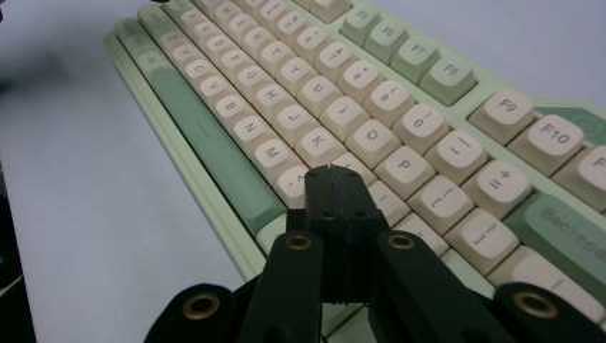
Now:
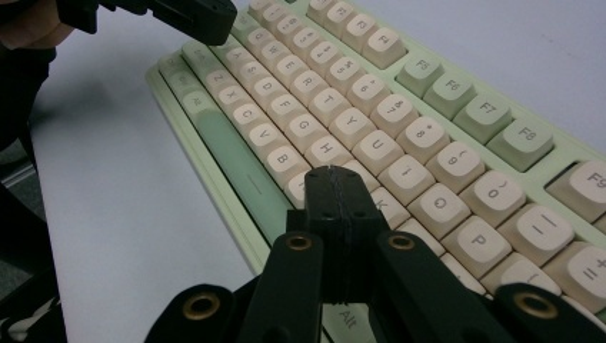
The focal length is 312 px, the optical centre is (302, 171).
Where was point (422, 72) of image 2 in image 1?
[361, 21]
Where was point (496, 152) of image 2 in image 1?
[427, 90]
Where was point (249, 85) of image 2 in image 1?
[202, 43]
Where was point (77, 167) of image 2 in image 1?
[35, 133]
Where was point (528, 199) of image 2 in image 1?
[451, 128]
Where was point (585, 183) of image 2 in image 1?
[497, 109]
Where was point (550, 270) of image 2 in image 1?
[466, 185]
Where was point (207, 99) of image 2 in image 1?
[162, 58]
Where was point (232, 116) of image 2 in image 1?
[185, 72]
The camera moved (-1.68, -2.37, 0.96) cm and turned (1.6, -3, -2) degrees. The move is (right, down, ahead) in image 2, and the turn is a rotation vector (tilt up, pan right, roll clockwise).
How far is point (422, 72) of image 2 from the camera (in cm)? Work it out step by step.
In image 1: (361, 21)
Lens distortion: small
Without the rotation = (361, 21) rotated by (-1.6, 3, 2) degrees = (382, 32)
Parallax in x = 382 - 422 = -40 px
Pixels from centre = 382 - 302 = 80 px
Depth = (focal length · move right - pixels from centre · move ahead) / parallax = (312 · (-1.68) - 80 · 0.96) / (-40) = (-524.16 - 76.8) / (-40) = -600.96 / (-40) = 15.0 cm
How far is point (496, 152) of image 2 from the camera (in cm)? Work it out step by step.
In image 1: (427, 90)
Lens distortion: small
Without the rotation = (427, 90) rotated by (-1.6, 3, 2) degrees = (448, 102)
Parallax in y = 102 - 152 = -50 px
Pixels from centre = 102 - 171 = -69 px
Depth = (focal length · move down - pixels from centre · move ahead) / parallax = (312 · (-2.37) - (-69) · 0.96) / (-50) = (-739.44 - (-66.24)) / (-50) = -673.2 / (-50) = 13.5 cm
